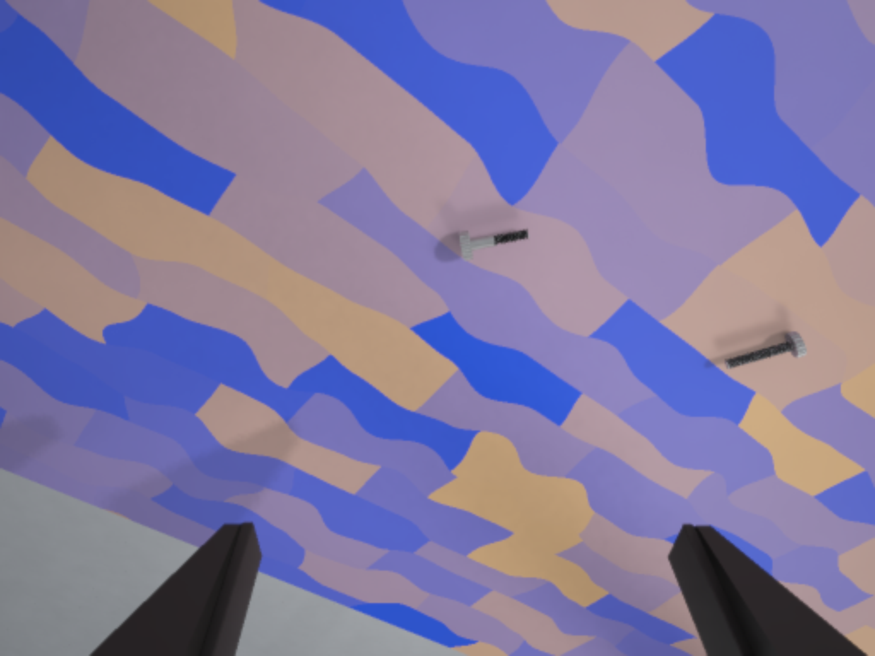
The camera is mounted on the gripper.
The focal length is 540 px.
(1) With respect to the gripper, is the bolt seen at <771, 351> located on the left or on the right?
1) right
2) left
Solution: 1
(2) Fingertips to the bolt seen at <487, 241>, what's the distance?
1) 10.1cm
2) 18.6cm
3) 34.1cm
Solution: 1
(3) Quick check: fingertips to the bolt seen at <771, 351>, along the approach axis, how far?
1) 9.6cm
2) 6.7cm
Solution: 1
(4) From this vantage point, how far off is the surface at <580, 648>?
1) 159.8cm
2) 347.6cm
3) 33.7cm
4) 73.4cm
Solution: 3
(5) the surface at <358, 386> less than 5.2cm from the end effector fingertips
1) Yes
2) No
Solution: 2
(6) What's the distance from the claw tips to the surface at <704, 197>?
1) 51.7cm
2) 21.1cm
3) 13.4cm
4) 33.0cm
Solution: 3
